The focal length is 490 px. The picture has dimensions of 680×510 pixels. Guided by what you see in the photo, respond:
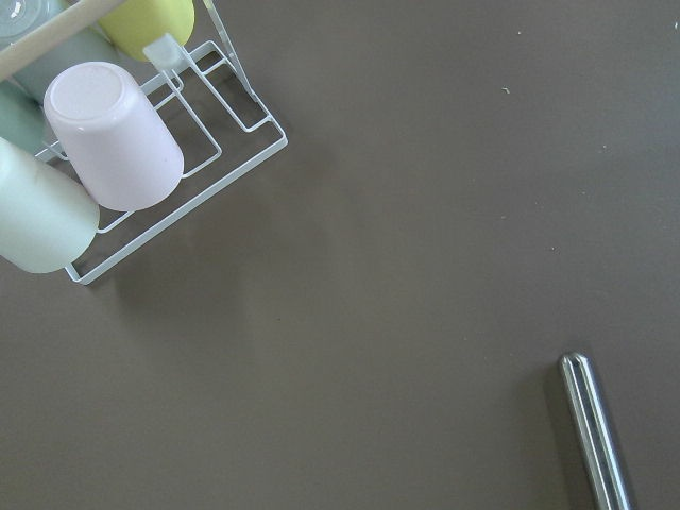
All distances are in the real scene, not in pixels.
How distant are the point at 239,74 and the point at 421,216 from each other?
0.213m

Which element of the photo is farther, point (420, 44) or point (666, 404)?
point (420, 44)

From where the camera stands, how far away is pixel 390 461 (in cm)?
39.3

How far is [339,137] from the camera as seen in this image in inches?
18.13

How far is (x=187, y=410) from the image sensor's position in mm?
412

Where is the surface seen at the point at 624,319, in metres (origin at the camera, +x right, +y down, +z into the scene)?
(0.234, 0.051, 0.407)

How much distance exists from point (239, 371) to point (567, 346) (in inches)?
10.73

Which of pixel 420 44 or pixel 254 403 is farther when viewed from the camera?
pixel 420 44

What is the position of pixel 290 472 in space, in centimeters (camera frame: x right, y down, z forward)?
(-4.0, 17.2, 39.6)

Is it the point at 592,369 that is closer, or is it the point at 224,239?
the point at 592,369

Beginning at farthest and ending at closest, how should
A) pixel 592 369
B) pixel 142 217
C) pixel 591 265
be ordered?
pixel 142 217
pixel 591 265
pixel 592 369

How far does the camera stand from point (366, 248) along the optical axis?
435mm

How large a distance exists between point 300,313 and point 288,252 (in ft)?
0.184

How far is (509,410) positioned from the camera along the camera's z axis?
15.60 inches

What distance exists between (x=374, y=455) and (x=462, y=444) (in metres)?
0.071

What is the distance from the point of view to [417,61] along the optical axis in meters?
0.474

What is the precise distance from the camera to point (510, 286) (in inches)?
16.49

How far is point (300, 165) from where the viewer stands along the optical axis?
1.499ft

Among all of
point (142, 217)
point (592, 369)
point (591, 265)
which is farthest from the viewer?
point (142, 217)

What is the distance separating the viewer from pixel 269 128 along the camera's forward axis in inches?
18.33

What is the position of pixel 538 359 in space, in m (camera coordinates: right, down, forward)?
(0.161, 0.083, 0.404)

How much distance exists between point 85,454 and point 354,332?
245 mm

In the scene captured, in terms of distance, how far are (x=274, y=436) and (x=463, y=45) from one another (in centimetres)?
39.6
